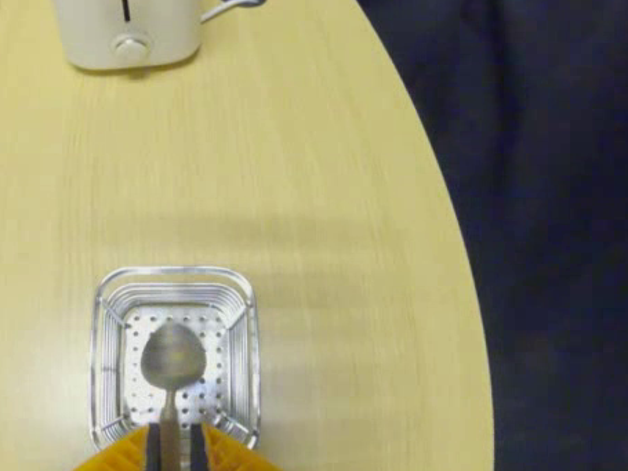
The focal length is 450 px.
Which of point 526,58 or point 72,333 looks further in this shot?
point 526,58

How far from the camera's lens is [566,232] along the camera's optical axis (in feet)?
2.16

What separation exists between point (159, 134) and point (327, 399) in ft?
0.87

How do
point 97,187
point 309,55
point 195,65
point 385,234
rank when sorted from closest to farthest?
point 97,187, point 385,234, point 195,65, point 309,55

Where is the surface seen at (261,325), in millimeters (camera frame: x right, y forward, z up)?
(-33, 288, -68)

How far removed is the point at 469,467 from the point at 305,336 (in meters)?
0.18

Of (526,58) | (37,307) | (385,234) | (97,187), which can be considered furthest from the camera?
(526,58)

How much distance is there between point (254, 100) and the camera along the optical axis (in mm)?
377

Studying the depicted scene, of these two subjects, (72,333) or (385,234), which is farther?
(385,234)

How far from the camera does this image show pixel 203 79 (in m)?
0.37

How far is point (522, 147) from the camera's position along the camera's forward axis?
0.71 metres

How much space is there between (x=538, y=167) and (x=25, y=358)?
774 mm

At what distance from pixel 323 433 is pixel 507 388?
66.2cm

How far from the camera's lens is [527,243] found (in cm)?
74.2

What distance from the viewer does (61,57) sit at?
34.8cm

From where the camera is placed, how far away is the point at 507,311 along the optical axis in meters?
0.79

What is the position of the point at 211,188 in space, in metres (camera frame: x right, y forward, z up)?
(-0.076, 0.327, 0.041)

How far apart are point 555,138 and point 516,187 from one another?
136 millimetres

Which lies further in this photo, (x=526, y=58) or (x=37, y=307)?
(x=526, y=58)

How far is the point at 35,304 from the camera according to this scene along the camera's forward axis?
252 mm

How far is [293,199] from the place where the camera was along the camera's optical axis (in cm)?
34.1

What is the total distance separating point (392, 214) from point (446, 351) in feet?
0.43

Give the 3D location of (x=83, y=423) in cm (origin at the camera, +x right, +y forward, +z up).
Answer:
(-13.7, 23.0, -13.9)
